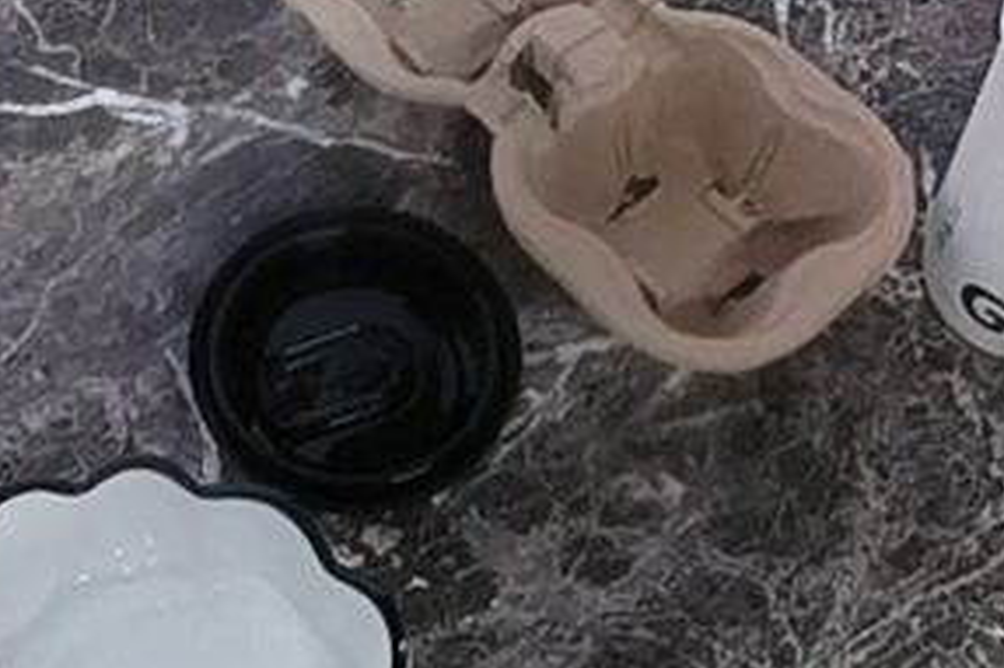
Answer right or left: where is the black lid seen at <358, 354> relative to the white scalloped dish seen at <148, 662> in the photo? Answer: Right.
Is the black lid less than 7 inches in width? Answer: Yes.
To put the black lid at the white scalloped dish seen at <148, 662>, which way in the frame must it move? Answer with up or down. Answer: Down.
